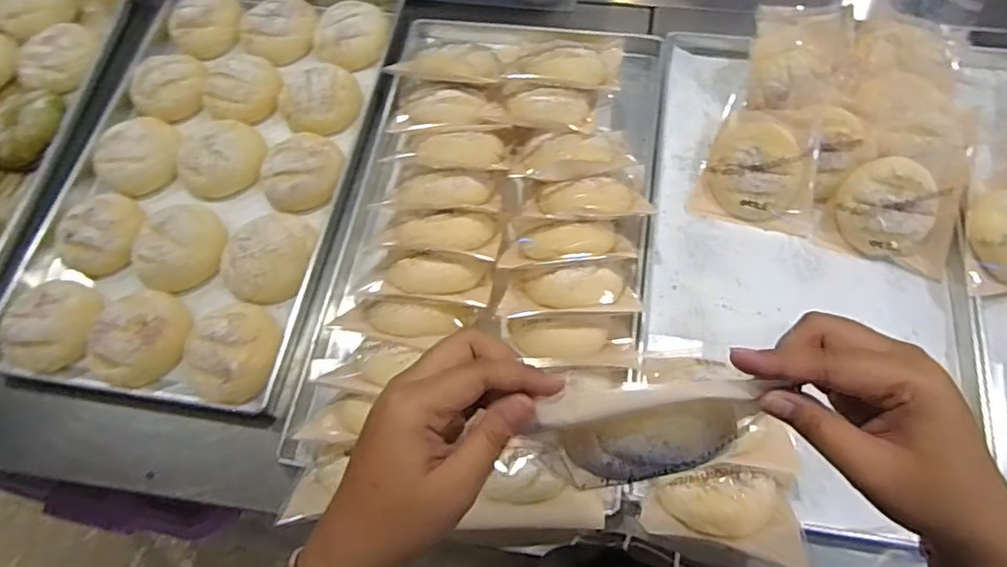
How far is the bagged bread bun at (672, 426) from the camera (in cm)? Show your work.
Endpoints: (528, 435), (785, 383)
True span: about 13.5 cm
Span in the image = sqrt((785 - 528)^2 + (435 - 383)^2) = 262 px
Focal length: about 610 px
Depth = focal length * true span / span in the image = 610 * 13.5 / 262 = 31.4 cm
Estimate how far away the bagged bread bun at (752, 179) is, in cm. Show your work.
Endpoints: (691, 196), (810, 225)
True span: about 13.7 cm
Span in the image = sqrt((810 - 691)^2 + (225 - 196)^2) = 122 px
Depth = focal length * true span / span in the image = 610 * 13.7 / 122 = 68.5 cm
